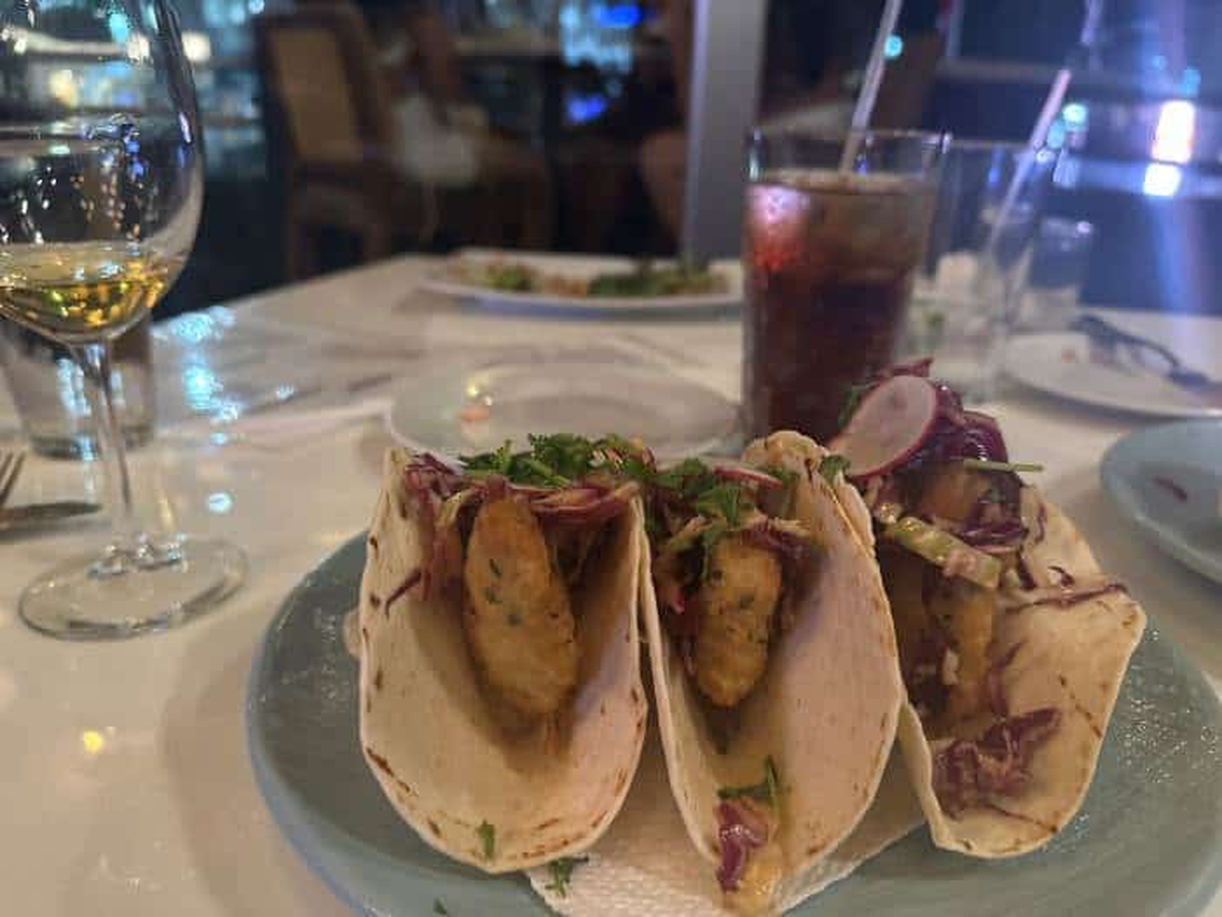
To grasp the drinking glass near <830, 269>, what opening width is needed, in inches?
Approx. 3.1 in.
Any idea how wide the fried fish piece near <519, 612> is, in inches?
Approx. 1.3 in.
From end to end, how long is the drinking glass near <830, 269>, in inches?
Approx. 5.5 in.
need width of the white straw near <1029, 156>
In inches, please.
Approx. 0.2 in.
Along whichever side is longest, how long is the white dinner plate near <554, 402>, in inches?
Approx. 6.5 in.
